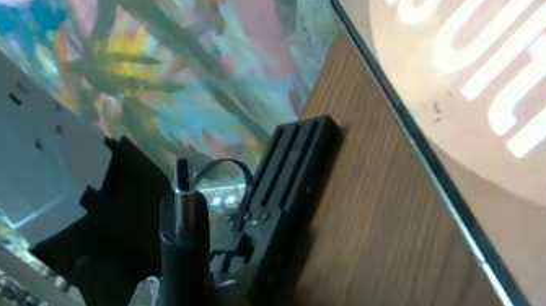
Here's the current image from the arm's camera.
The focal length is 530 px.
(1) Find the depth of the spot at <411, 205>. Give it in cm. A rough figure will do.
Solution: Estimated at 38 centimetres.
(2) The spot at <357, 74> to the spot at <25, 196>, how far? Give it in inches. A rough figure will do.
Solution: Approximately 14 inches.
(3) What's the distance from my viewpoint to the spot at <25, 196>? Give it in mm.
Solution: Depth: 261 millimetres.
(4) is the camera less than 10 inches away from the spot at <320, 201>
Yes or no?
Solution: no
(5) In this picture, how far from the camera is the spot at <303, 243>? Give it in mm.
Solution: Roughly 414 millimetres.
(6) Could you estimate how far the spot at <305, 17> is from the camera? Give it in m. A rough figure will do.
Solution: I'd estimate 0.89 metres.
